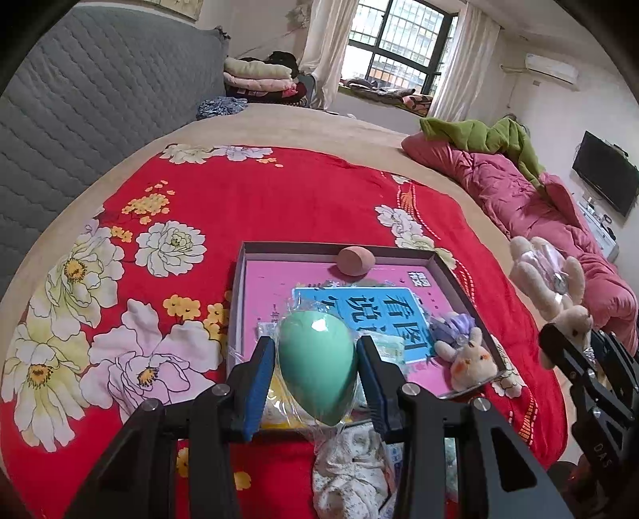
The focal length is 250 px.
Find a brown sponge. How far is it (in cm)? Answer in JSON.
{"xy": [356, 260], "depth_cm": 30.8}
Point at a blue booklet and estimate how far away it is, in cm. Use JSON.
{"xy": [372, 315], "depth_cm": 28.4}
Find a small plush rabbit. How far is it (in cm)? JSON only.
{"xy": [467, 361], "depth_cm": 21.8}
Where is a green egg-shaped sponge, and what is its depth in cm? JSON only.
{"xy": [318, 365], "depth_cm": 10.2}
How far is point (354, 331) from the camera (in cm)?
26.4
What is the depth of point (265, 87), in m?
1.28
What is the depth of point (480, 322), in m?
0.27
